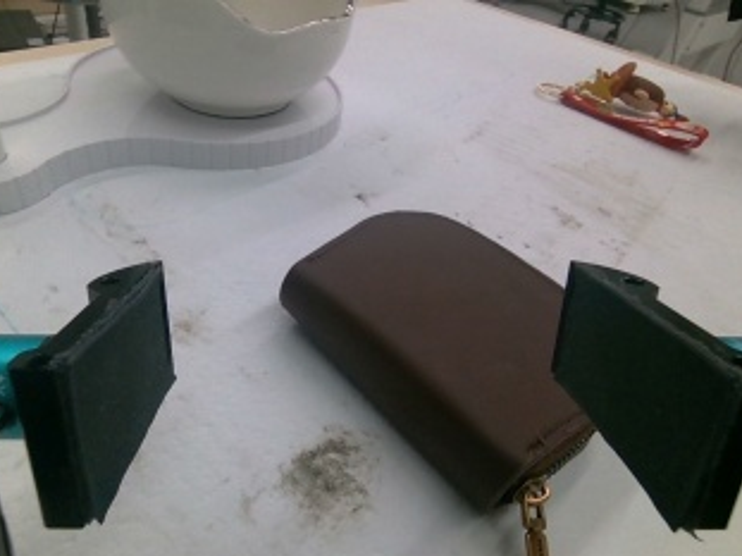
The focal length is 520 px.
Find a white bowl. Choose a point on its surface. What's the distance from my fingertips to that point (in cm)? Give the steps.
Where the fingertips would meet: pixel (361, 320), depth ≈ 11.4 cm
White bowl: pixel (235, 53), depth ≈ 24.8 cm
Ahead = object depth − fingertip depth = 24.8 − 11.4 = 13.4 cm
Right of the fingertips ≈ -4.9 cm
Down from the fingertips ≈ -11.9 cm
Distance = √(ahead² + right² + down²) = √(13.4² + (-4.9)² + (-11.9)²) = 18.6 cm
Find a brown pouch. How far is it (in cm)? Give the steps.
Location: (428, 311)
Edge pixels: (350, 230), (573, 452)
Apparent span = √((573 − 350)² + (452 − 230)²) = 315 px
Physical span ≈ 10.8 cm
Distance = focal length × physical span ÷ apparent span = 520 × 10.8 ÷ 315 = 17.8 cm
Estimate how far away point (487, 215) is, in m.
0.28
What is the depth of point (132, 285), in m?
0.09
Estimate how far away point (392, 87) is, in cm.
41.1
